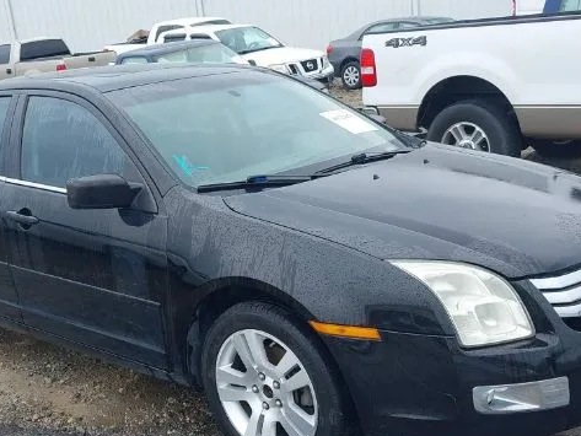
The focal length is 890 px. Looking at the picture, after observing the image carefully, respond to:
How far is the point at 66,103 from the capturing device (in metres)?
4.34

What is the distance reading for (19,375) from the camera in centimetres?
486

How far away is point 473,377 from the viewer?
9.98 feet

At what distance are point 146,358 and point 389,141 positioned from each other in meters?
1.72

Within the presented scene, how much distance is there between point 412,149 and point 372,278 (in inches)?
62.9

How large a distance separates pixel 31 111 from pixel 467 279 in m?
2.49

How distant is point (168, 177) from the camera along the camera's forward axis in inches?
151

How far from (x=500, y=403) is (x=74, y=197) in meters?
1.88

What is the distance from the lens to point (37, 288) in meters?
4.37

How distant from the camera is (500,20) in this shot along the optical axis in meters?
7.78

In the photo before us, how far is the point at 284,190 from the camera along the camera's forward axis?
378 centimetres

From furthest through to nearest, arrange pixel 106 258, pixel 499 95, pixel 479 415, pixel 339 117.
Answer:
pixel 499 95, pixel 339 117, pixel 106 258, pixel 479 415

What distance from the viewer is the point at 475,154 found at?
4.57 m

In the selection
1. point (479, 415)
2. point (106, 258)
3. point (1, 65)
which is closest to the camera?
point (479, 415)

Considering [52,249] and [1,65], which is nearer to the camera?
[52,249]

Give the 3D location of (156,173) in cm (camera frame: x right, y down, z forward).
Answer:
(-59, -19, 386)

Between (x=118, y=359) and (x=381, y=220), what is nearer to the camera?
(x=381, y=220)

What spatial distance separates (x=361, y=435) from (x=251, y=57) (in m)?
13.7

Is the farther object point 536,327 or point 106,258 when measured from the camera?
point 106,258

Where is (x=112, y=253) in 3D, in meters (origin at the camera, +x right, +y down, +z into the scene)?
(-0.80, 0.16, 3.91)

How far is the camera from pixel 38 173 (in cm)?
435

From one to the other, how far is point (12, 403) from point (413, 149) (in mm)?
2458

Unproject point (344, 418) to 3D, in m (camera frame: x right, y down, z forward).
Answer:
(0.20, 0.74, 3.26)
